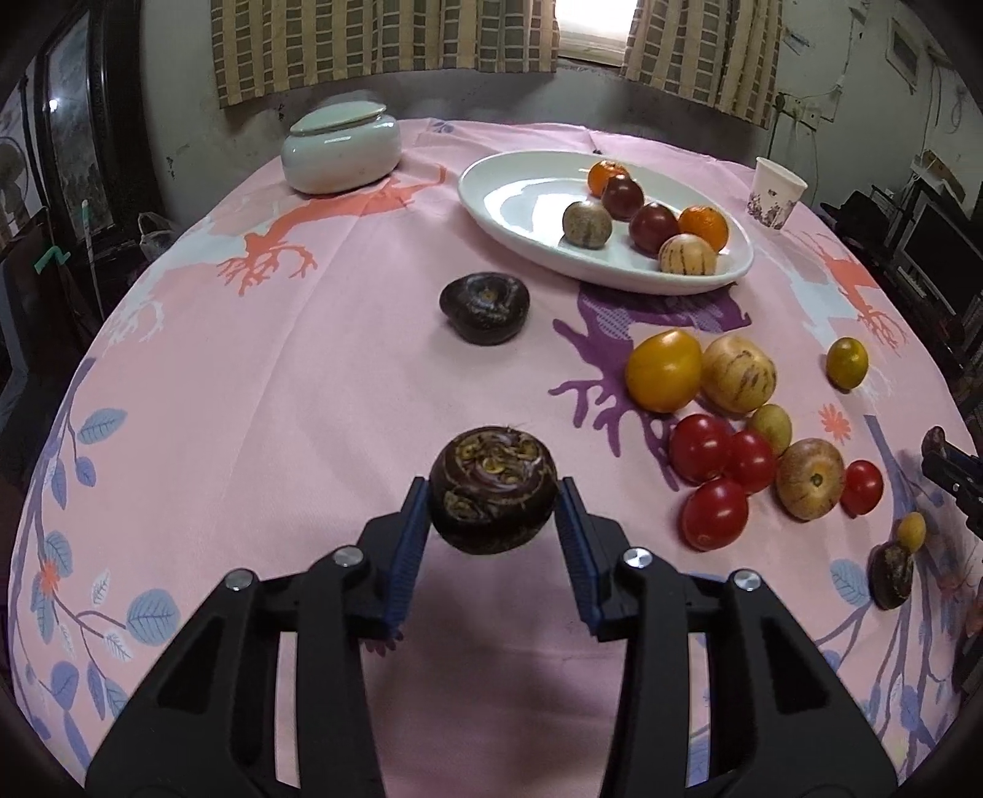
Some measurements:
**Question:** For a time-of-flight sensor at the lens, would the dark fruit at (493, 480) or the white ceramic jar return its echo earlier? Answer the dark fruit at (493, 480) or the white ceramic jar.
**Answer:** the dark fruit

**Question:** Which is horizontally closer to the left edge of the image, the paper cup or the dark fruit at (493, 480)?
**Answer:** the dark fruit

**Question:** If a laser pointer's dot moved from the white ceramic jar to the paper cup on a screen displaying this picture, would it travel right or left?
**Answer:** right

**Question:** If one were laid flat on top of the other, which could end up completely hidden from above, the dark fruit at (493, 480) or the white ceramic jar?
**Answer:** the dark fruit

**Question:** If a background remover erased everything farther away than the nearer of the white ceramic jar and the dark fruit at (493, 480), would the white ceramic jar be erased?
**Answer:** yes

